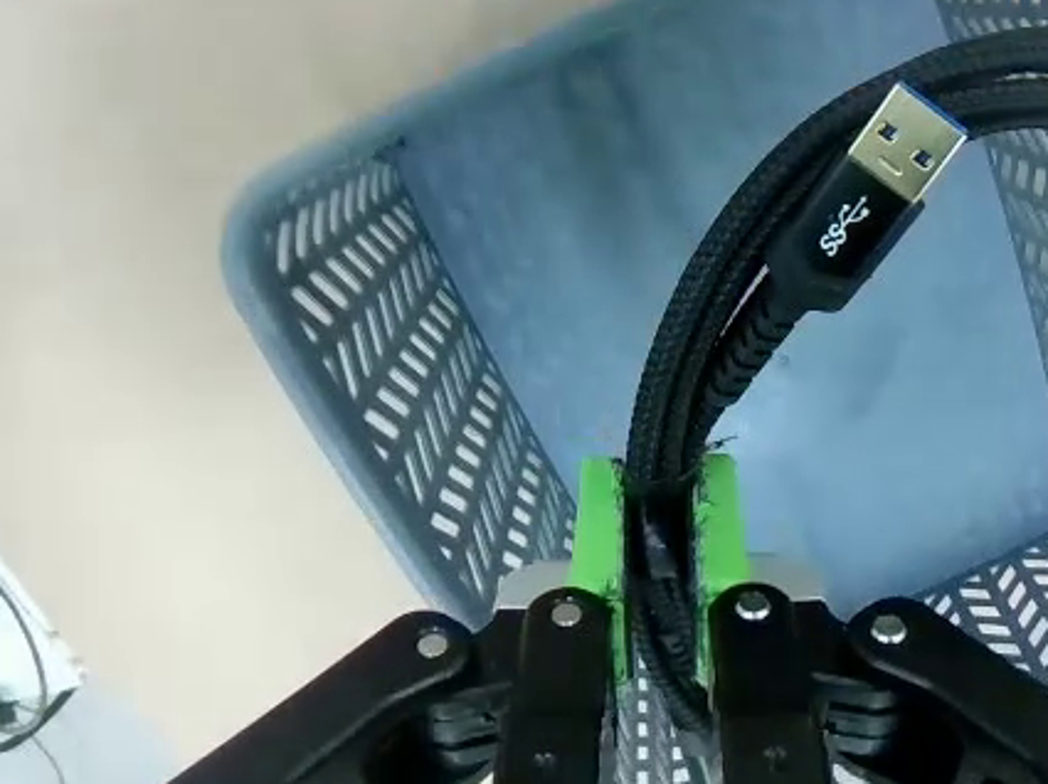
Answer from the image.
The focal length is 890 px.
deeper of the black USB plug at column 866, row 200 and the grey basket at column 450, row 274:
The grey basket.
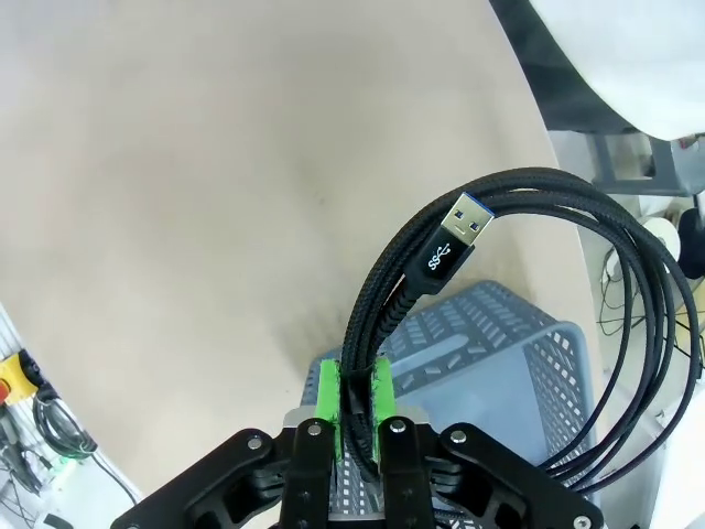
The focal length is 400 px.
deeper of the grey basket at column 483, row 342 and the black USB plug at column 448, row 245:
The grey basket.
